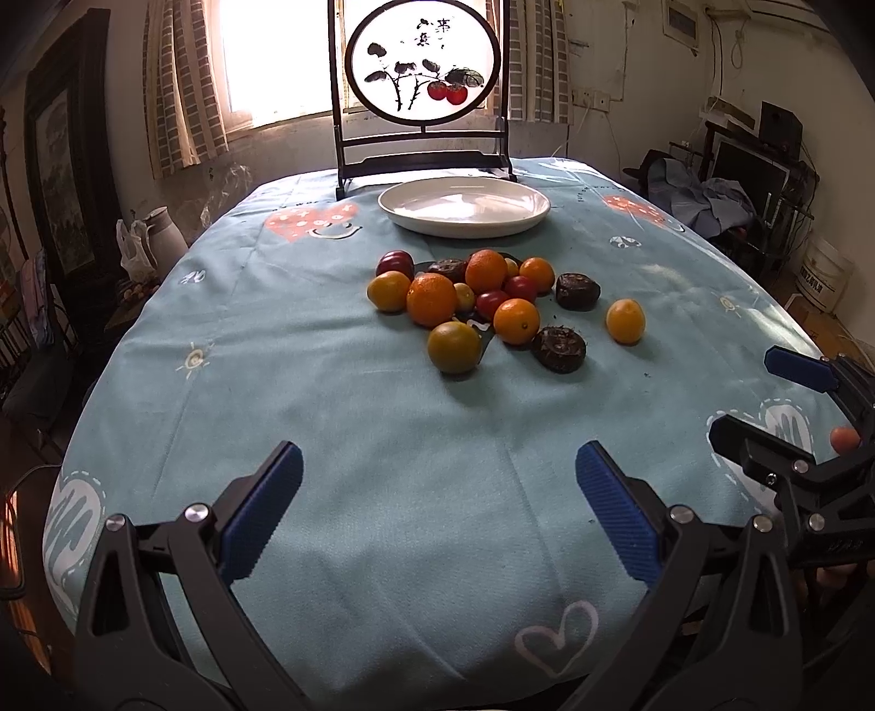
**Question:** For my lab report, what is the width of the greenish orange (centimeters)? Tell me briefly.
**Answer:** Width-wise, the greenish orange comes in at 3.9 centimetres.

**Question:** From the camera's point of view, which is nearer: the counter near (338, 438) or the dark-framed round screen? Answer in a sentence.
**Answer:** Comparing the counter and the dark-framed round screen, the smaller distance from the camera belongs to the counter.

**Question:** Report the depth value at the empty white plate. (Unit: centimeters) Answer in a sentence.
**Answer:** The picture puts the empty white plate at a depth of 50.3 centimetres.

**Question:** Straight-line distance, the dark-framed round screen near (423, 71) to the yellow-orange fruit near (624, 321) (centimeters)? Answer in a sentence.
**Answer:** The actual distance between the dark-framed round screen and the yellow-orange fruit is close to 59.6 centimetres.

